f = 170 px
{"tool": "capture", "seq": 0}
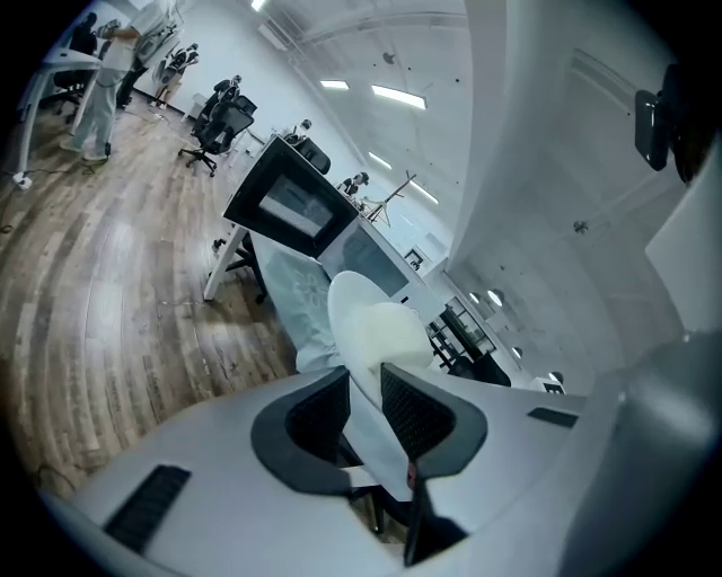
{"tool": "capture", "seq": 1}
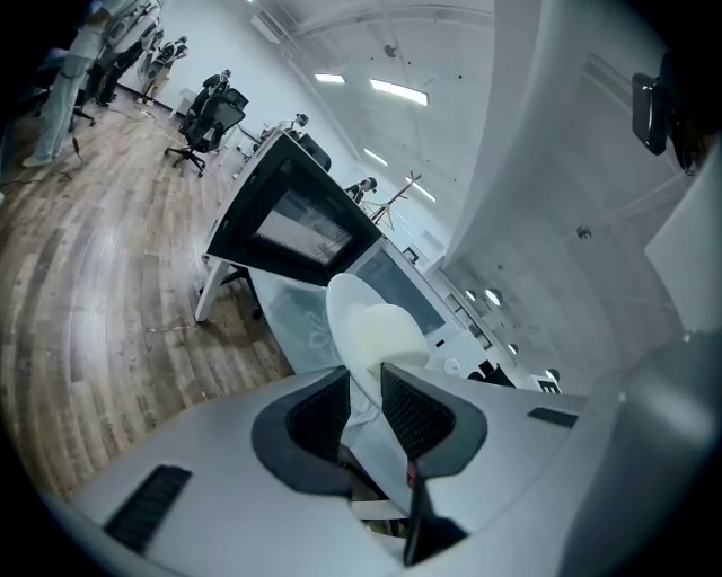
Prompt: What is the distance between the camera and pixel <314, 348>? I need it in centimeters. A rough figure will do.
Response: 34 centimeters

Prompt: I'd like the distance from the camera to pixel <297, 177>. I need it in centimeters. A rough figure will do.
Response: 24 centimeters

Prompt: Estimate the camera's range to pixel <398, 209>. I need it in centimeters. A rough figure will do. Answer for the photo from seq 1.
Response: 532 centimeters

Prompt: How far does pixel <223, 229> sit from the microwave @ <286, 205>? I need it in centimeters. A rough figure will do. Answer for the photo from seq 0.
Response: 155 centimeters

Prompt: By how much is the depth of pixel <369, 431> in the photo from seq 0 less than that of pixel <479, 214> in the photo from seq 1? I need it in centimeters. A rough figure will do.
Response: 175 centimeters

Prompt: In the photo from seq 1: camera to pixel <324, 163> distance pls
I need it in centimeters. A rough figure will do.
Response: 110 centimeters

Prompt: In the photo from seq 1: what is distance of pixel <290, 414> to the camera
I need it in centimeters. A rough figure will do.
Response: 6 centimeters

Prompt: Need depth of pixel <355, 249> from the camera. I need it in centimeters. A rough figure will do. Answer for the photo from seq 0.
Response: 58 centimeters

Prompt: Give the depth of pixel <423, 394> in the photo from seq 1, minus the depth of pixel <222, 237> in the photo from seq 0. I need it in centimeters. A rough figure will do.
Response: -124 centimeters

